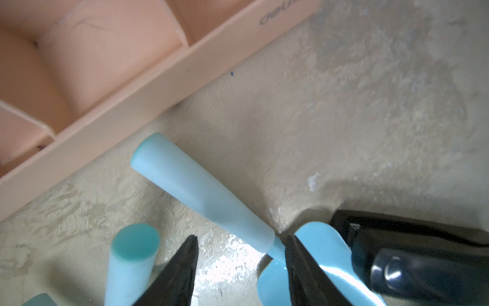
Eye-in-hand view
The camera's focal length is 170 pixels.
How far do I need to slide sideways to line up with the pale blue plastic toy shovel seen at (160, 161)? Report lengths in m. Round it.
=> 0.05 left
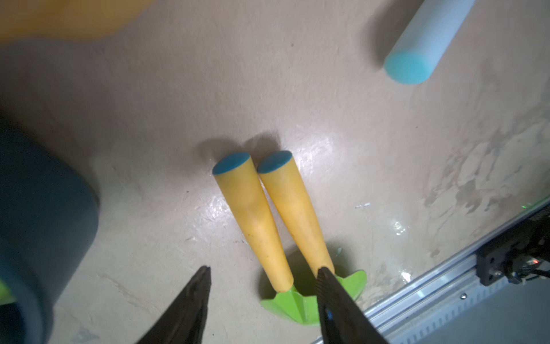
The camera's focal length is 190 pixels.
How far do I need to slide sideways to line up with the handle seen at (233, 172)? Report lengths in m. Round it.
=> 0.02 left
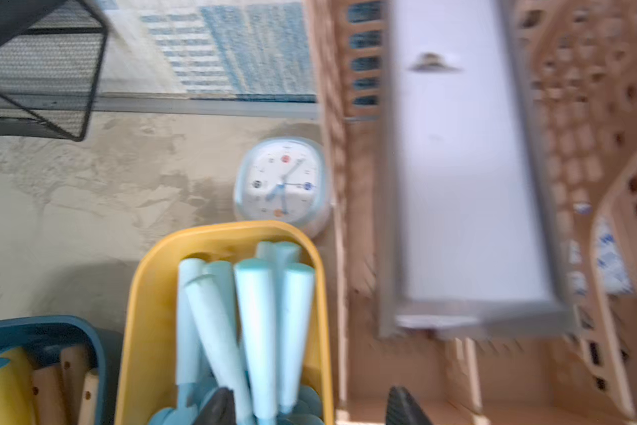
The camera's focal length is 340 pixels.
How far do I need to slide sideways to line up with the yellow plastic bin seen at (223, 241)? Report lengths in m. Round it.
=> 0.08 left
